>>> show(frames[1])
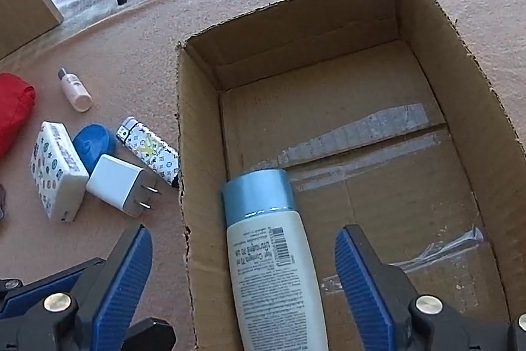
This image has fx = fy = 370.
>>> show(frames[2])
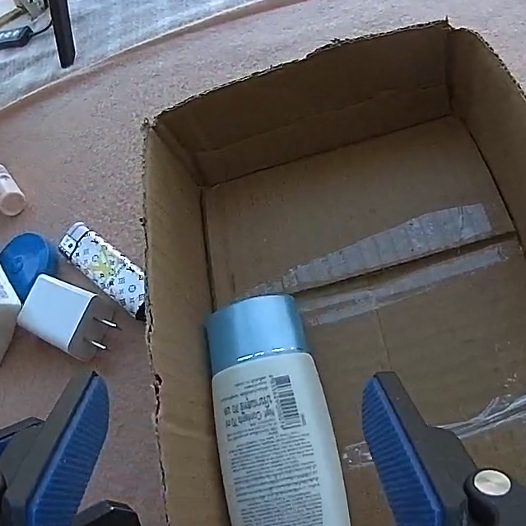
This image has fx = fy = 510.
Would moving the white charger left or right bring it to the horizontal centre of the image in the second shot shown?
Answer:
right
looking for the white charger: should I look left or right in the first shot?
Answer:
left
